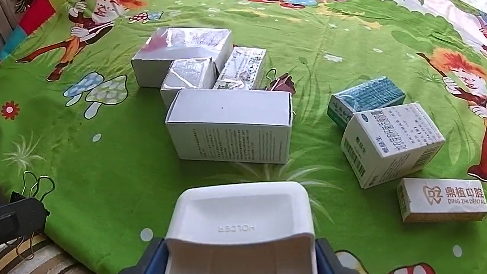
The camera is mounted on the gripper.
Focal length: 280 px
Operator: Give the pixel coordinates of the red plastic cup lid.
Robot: I can't find the red plastic cup lid in this picture.
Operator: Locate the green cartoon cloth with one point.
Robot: x=66, y=160
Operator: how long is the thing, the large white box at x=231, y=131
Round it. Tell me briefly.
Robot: About 8cm, I think.
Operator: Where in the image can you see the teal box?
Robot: x=369, y=100
